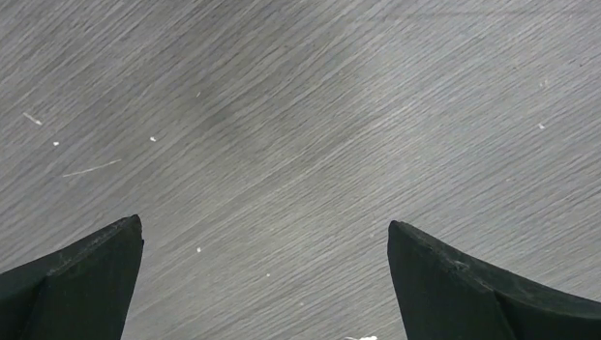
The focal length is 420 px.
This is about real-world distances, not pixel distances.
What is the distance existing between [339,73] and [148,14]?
100mm

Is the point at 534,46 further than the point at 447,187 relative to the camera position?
No

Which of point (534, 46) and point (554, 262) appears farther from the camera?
point (554, 262)

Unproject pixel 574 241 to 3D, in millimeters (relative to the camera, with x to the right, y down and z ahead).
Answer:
(161, 43, 257)

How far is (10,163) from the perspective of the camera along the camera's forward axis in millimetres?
228

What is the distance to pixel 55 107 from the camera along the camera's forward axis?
218mm

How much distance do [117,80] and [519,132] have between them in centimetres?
21.6

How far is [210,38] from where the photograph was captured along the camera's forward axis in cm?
20.9

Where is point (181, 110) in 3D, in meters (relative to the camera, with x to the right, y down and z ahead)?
(-0.064, -0.032, 0.221)

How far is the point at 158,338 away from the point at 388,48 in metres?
0.232

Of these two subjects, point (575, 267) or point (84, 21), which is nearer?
point (84, 21)

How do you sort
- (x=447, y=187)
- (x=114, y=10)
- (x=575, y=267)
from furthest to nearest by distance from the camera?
(x=575, y=267), (x=447, y=187), (x=114, y=10)

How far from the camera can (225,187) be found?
238 mm

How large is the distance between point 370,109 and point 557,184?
116 millimetres

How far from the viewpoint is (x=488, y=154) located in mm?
236

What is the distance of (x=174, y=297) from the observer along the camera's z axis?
0.861 feet

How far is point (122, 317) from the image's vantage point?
0.125 metres

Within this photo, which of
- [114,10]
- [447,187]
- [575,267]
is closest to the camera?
[114,10]

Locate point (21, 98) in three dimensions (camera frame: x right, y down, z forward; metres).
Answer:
(-0.151, -0.039, 0.216)

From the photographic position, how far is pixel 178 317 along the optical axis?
10.54 inches

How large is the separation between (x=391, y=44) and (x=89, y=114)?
6.44 inches

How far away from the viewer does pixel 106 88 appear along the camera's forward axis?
21.6 centimetres

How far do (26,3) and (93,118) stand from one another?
6.4cm
